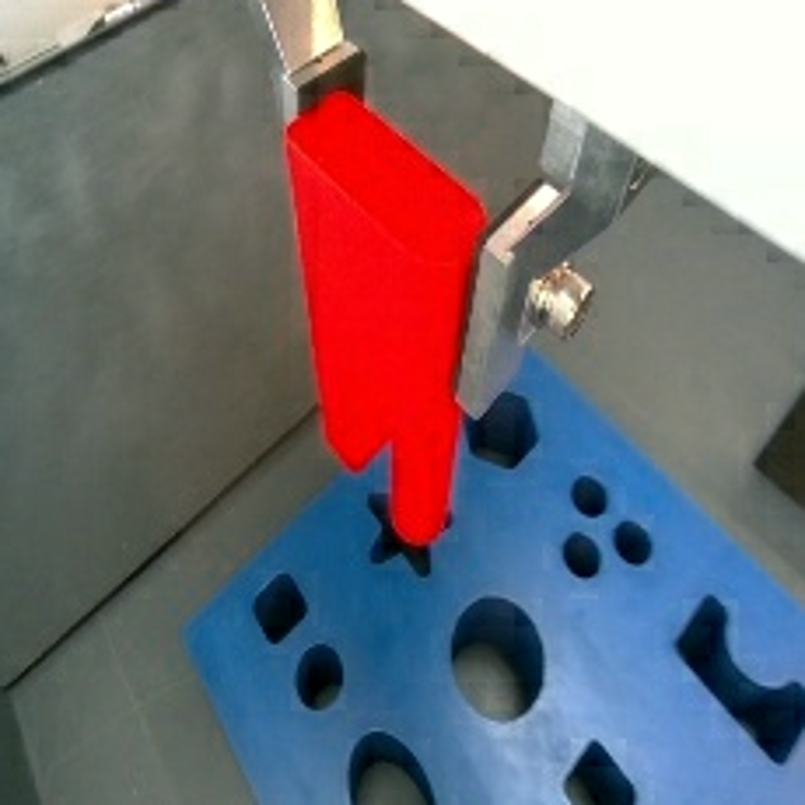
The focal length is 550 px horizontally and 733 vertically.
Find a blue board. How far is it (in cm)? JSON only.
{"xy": [670, 687], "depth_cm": 24.0}
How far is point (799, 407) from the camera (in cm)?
30.1
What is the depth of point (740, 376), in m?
0.37
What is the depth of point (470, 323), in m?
0.12
